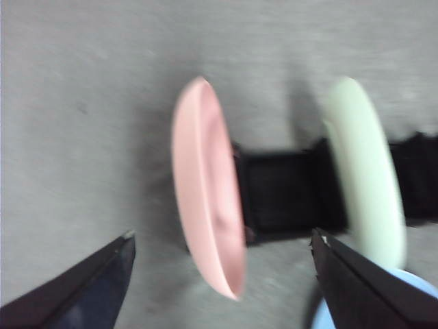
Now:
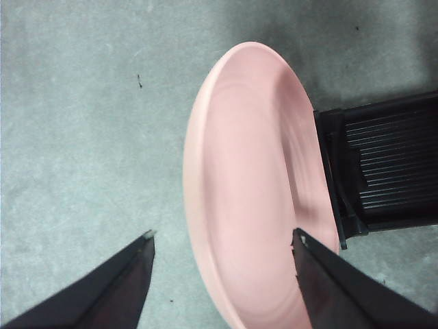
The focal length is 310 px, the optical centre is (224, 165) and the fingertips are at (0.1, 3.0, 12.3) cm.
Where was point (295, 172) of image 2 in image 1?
[219, 191]
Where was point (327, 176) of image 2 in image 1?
[242, 197]
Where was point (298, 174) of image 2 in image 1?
[221, 193]
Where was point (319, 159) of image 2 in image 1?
[237, 185]
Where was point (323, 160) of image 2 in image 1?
[239, 186]
